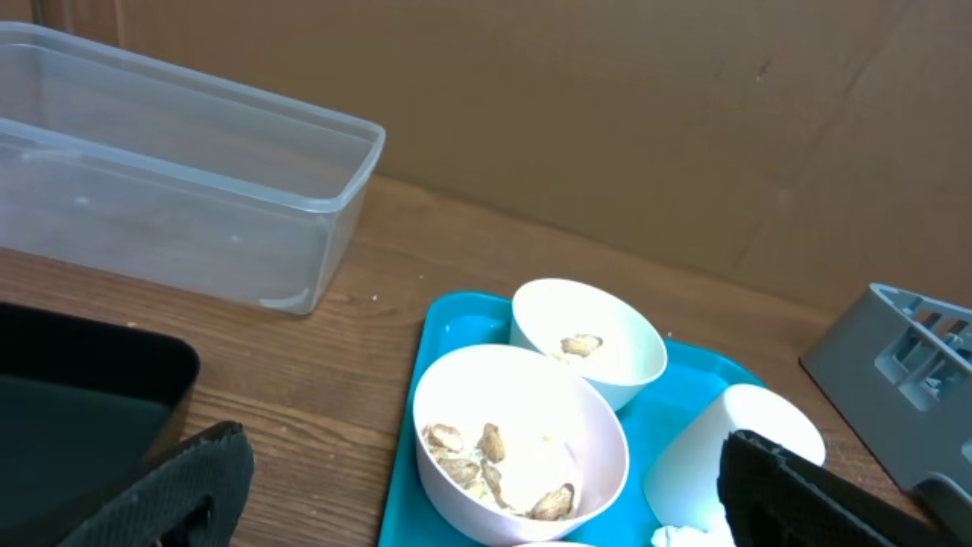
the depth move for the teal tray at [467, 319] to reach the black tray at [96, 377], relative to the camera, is closer
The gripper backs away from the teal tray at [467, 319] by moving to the right.
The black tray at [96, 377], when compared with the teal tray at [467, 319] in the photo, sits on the left.
